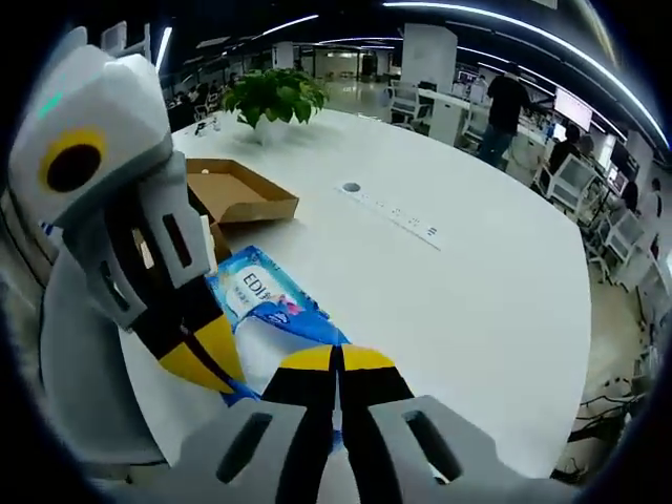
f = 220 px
Q1. Looking at this photo, what's the depth of the open box near x=237, y=194? Tell me briefly.
A1. I'd say 431 mm.

Q2. I need to know: is the spot at x=389, y=75 nearer the camera than the plant near x=273, y=101 is? Reply YES or NO.
A2. NO

Q3. Is it the spot at x=165, y=236 or the spot at x=364, y=313 that's farther from the camera? Tell me briefly.
A3. The spot at x=364, y=313 is further.

Q4. Estimate the distance between the camera and the spot at x=254, y=279. Tell me briefly.
A4. Maybe 287 mm.

Q5. What is the direct line distance between the plant near x=273, y=101 and the open box near x=237, y=194? Tell me briefly.
A5. 391 mm or so.

Q6. From this vantage point, how far off is the spot at x=238, y=334? Tell me briefly.
A6. Estimated at 136 mm.

Q7. Please report the distance between the lens and the spot at x=244, y=170. Tell me briefly.
A7. Looks like 502 mm.

